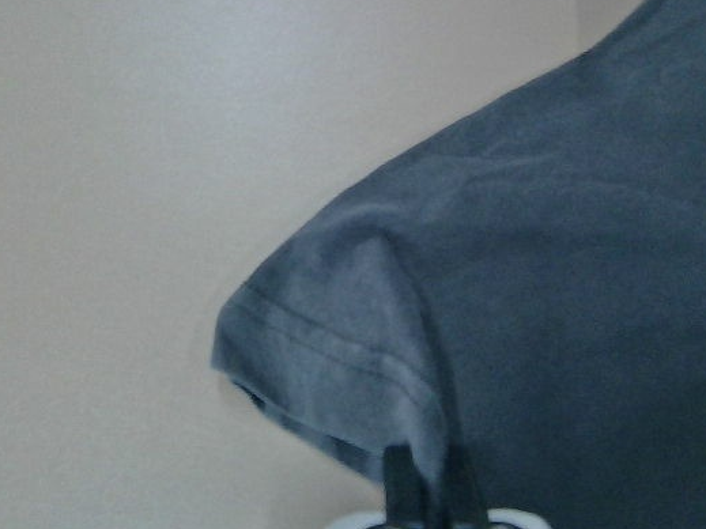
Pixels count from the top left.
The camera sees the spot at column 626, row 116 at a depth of 0.211 meters.
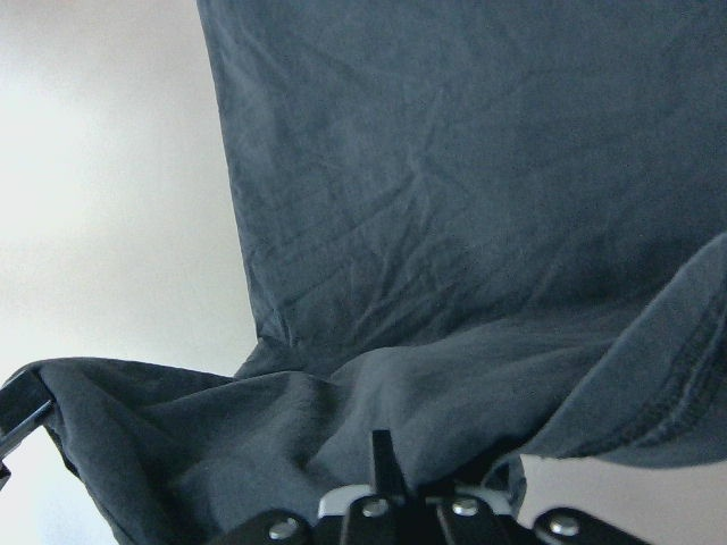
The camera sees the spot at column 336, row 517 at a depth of 0.113 meters.
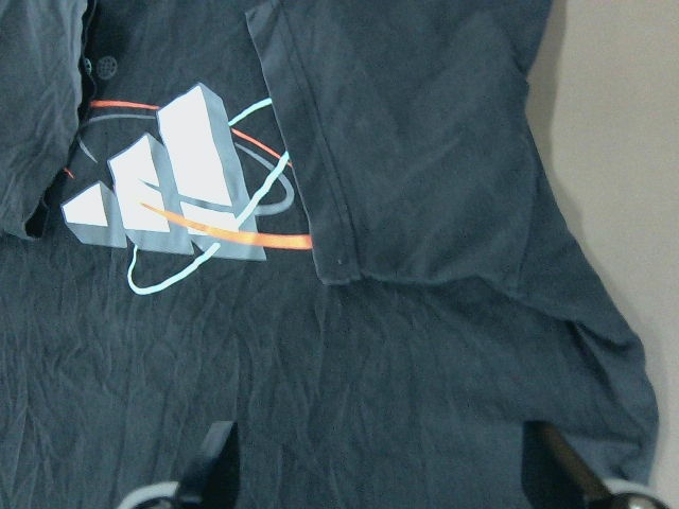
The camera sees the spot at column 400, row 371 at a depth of 0.294 meters.
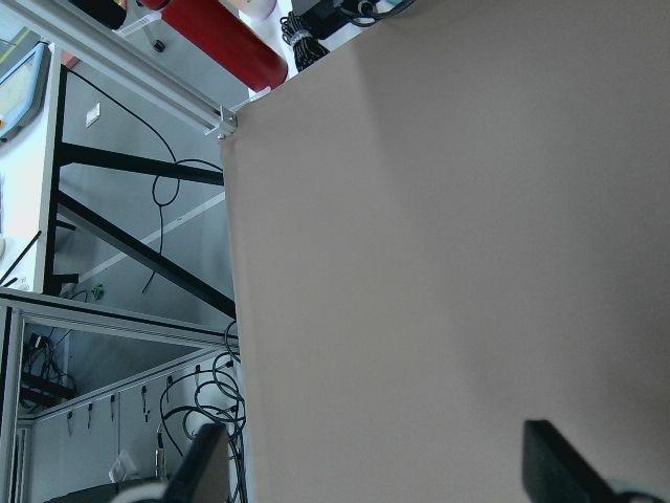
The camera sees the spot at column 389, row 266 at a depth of 0.416 meters.
